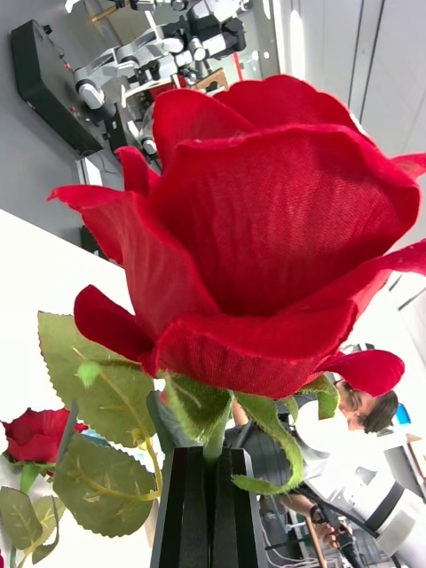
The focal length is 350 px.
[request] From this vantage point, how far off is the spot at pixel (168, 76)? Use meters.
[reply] 2.387 m
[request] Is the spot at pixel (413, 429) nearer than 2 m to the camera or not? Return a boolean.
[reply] false
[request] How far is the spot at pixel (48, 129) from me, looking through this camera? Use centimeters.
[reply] 232.8 cm
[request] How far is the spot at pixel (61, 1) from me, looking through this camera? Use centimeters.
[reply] 339.3 cm
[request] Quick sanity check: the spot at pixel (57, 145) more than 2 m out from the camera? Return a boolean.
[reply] true
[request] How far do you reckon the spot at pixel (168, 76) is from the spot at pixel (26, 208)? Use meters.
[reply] 1.363 m
